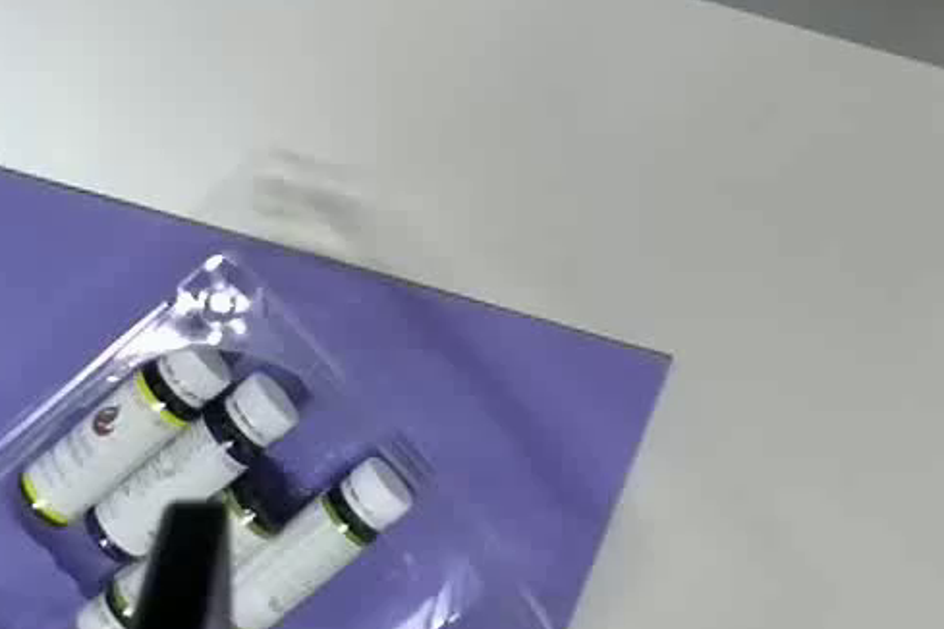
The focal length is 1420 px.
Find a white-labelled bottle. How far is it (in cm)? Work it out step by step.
Location: (153, 408)
Edges: (32, 509), (216, 353)
Size in the image = sqrt((216 - 32)**2 + (509 - 353)**2) = 241 px
Actual size ~ 8.2 cm
Depth = focal length * actual size / size in the image = 1420 * 8.2 / 241 = 48.3 cm
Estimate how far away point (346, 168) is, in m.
0.456
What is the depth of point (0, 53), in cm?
44.3
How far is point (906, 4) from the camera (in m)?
0.441
